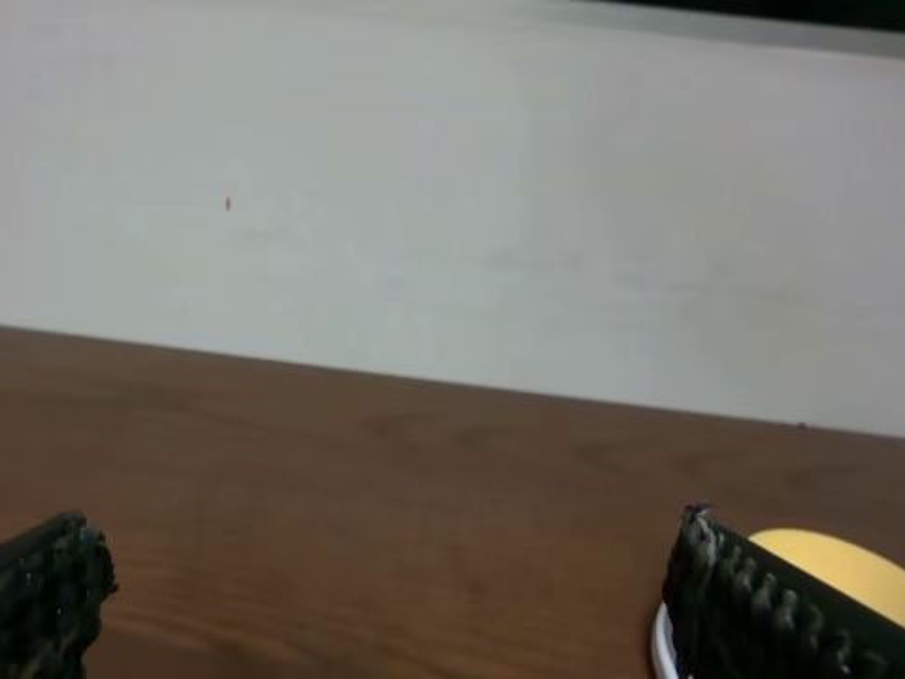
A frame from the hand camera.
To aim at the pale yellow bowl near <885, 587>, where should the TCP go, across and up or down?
Move the gripper 10.9 in to the right and 8.0 in down.
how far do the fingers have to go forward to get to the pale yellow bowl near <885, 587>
6.9 in.
